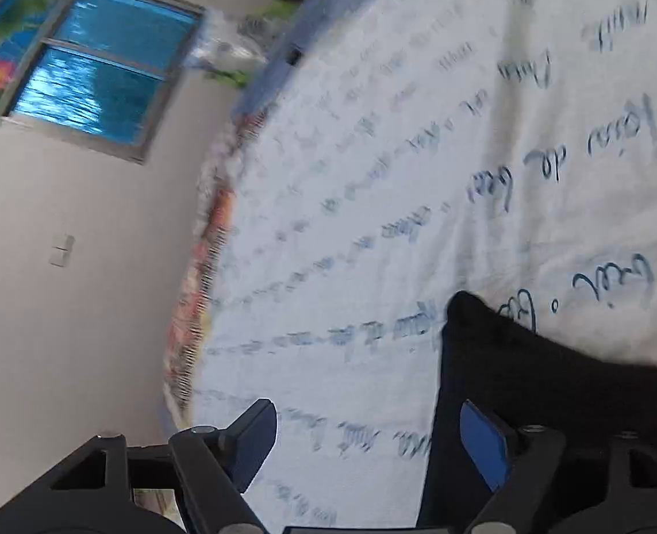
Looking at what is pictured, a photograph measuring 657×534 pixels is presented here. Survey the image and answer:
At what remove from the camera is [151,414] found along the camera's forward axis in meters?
2.081

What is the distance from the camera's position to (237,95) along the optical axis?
243.8cm

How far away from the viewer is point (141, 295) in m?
2.146

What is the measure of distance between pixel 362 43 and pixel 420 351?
1.419 ft

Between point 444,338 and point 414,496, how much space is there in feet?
0.286

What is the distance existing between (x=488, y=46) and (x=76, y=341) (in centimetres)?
230.9

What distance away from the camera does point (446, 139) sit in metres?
0.270

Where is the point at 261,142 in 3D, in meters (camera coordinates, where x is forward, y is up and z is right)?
(0.900, 0.268, -0.147)

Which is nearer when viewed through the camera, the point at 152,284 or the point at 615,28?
the point at 615,28

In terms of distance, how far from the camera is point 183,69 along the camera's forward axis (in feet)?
7.739

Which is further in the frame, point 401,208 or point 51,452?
point 51,452

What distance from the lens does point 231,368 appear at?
594 mm

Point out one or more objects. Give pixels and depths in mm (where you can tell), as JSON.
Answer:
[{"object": "pants", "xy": [631, 416], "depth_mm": 102}, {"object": "sheet", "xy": [488, 152], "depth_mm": 225}, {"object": "window", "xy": [85, 72]}]

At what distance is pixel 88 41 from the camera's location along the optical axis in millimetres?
2143

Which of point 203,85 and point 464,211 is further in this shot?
point 203,85

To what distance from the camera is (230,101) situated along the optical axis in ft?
7.956

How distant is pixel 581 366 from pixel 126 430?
2.376 m

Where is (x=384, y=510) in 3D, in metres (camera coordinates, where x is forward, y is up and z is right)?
(0.219, -0.139, 0.030)
